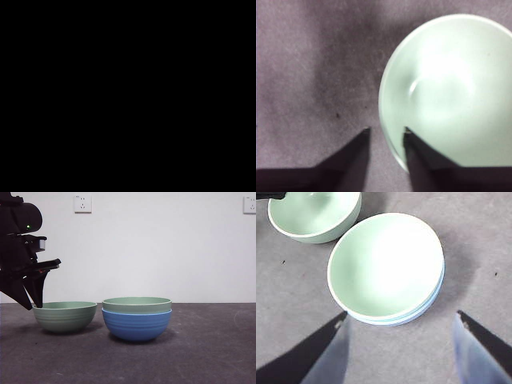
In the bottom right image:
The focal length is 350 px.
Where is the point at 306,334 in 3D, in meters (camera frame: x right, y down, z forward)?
(-0.099, 0.059, 0.461)

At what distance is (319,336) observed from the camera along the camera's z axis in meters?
0.109

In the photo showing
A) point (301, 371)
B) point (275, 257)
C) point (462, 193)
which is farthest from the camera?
point (275, 257)

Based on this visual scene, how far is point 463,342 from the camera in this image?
115 mm

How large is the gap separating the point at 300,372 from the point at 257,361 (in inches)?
15.94

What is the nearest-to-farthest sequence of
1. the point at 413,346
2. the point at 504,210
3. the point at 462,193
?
1. the point at 413,346
2. the point at 504,210
3. the point at 462,193

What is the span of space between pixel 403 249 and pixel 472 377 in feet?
1.150

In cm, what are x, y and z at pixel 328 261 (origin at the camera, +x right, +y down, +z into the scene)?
(-8.0, -3.8, 49.9)

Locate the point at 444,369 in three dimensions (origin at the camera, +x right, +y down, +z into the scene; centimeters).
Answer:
(6.9, 9.1, 40.0)

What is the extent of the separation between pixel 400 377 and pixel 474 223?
0.222 meters

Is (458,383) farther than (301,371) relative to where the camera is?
Yes

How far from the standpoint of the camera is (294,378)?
0.086 m

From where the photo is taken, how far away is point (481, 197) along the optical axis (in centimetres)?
47.4

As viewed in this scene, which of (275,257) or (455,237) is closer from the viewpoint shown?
(455,237)

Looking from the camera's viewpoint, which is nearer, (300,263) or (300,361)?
(300,361)

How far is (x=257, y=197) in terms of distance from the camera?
469 millimetres

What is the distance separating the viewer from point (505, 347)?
0.101 m

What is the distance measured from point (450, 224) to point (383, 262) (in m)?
0.108

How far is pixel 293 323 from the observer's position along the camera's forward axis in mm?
472

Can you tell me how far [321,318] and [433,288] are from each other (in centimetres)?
16.7

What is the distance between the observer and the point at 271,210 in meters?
0.482

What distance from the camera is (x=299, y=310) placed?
478 mm

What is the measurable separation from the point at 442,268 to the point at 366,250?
116 mm
